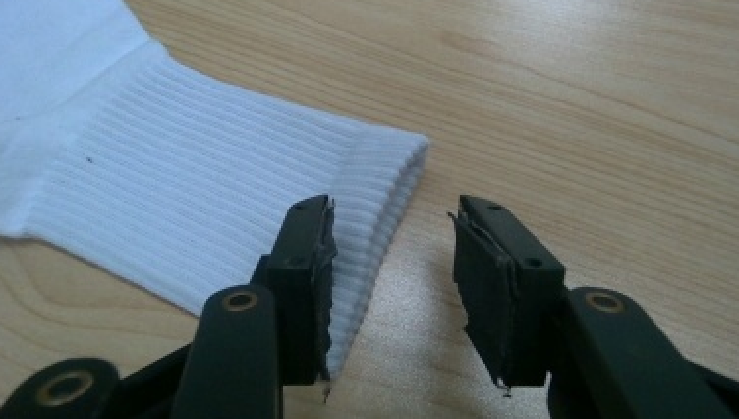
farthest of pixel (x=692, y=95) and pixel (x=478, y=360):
pixel (x=692, y=95)
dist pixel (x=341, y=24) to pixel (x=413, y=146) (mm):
65
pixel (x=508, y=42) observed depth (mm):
156
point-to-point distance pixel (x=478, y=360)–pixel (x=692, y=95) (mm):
117
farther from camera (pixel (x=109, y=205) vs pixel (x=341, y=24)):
pixel (x=341, y=24)
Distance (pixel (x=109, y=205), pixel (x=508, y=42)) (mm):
147
